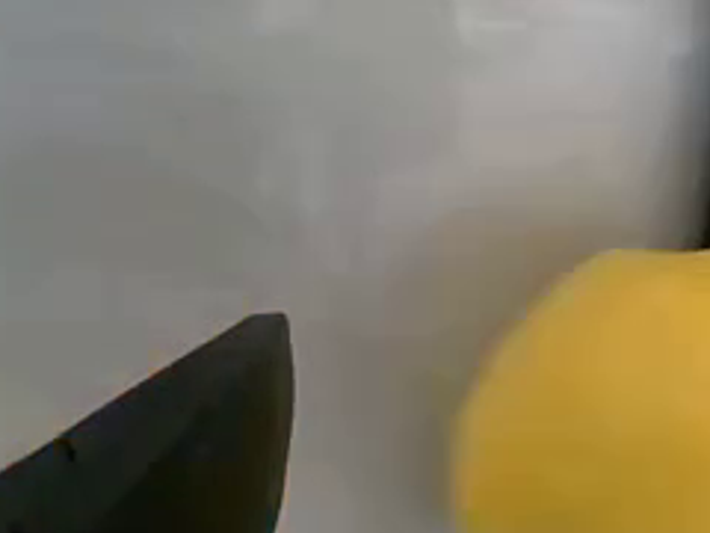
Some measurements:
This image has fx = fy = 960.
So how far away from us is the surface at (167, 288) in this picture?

15.3 centimetres

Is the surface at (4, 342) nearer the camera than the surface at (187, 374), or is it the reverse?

The surface at (187, 374)

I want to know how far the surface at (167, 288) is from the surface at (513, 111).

6.2 centimetres

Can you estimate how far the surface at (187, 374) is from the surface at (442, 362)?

8.3 centimetres

